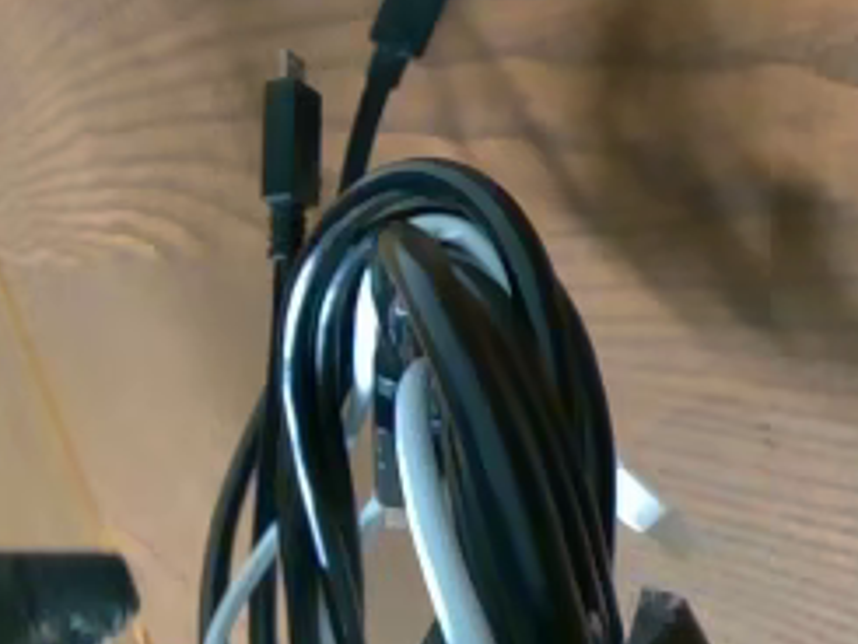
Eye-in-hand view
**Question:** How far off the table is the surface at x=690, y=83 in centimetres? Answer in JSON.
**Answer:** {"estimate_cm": 0.0}

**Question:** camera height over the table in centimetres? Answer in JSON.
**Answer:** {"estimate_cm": 11.2}

